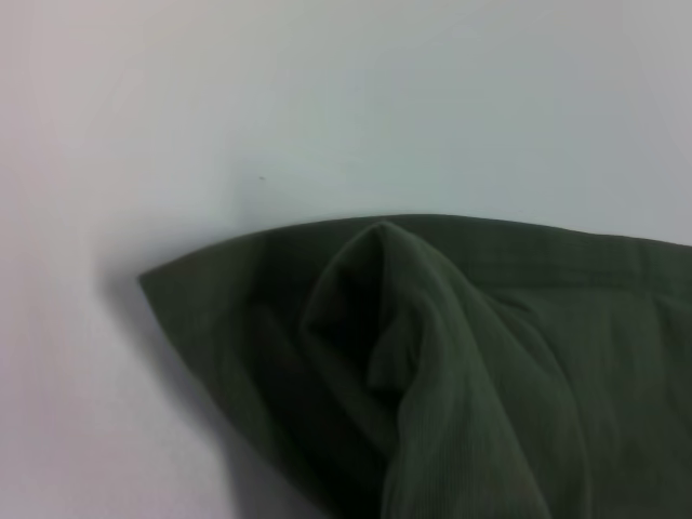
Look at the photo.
Is the camera more than 20 centimeters away from the surface at (637, 110)?
yep
what is distance of the surface at (649, 21) to the camera
Give it in cm. Number only.
40.5
The surface at (338, 18) or the surface at (595, 87): which one is farther away from the camera?
surface at (595, 87)
distance camera the surface at (116, 196)
Give it in cm. Number only.
19.3
